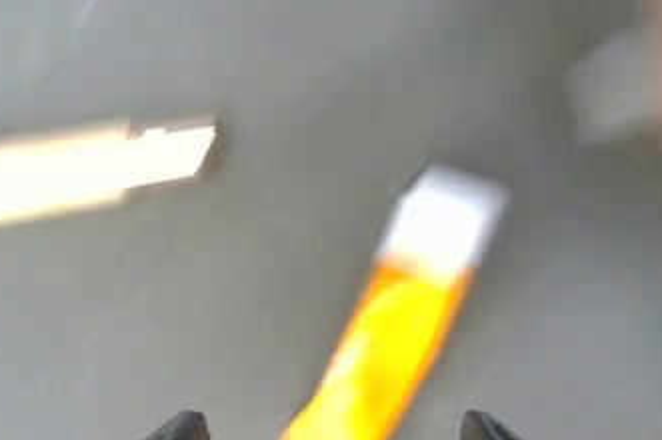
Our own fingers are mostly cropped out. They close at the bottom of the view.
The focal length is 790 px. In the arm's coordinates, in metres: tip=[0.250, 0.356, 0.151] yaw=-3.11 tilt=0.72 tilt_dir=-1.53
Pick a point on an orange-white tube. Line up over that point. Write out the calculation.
Orange-white tube: pixel (445, 217)
Where the gripper would land: (341, 320)
Error right in the image ≈ 0.034 m
Error up in the image ≈ 0.039 m
Image right, in the arm's axes = (cos(yaw), sin(yaw)) = (cos(-3.11), sin(-3.11)) = (-1.000, -0.032)
Image up, in the arm's axes = (-sin(yaw), cos(yaw)) = (0.032, -1.000)
Move = error right × image right + error up × image up = 0.034 × (-1.000, -0.032) + 0.039 × (0.032, -1.000) = (-0.033, -0.040) m
New position = tip + move = (0.250, 0.356) + (-0.033, -0.040) = (0.217, 0.316) m
Length of the move = √((-0.033)² + (-0.040)²) = 0.052 m
Lined up before the move (within 0.02 m)? 0.052 ≥ 0.02, so no
